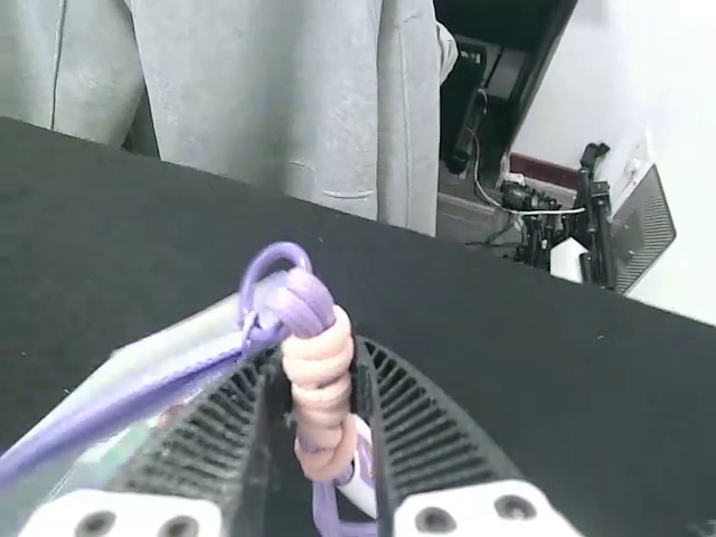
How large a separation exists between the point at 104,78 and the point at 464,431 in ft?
1.865

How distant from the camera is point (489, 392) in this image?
1.129ft

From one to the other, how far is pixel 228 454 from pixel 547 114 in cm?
154.7

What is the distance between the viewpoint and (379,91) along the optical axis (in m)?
0.512

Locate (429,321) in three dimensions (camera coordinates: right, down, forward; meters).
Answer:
(0.057, 0.044, 0.375)

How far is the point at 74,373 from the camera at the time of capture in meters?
0.323

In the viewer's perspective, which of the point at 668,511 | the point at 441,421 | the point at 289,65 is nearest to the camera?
the point at 441,421

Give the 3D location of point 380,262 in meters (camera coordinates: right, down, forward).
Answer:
(0.024, 0.000, 0.407)

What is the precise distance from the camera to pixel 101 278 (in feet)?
1.214

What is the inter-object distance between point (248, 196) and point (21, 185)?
184 mm

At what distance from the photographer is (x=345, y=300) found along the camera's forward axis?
38.0 centimetres

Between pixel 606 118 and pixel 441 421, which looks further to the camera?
pixel 606 118

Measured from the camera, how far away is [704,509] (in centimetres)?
30.7

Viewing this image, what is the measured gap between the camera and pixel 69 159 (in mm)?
445

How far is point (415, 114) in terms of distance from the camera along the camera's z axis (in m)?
0.532

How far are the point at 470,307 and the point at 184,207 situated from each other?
24.6cm

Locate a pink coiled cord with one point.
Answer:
[317,335]

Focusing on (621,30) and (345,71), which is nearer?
(345,71)
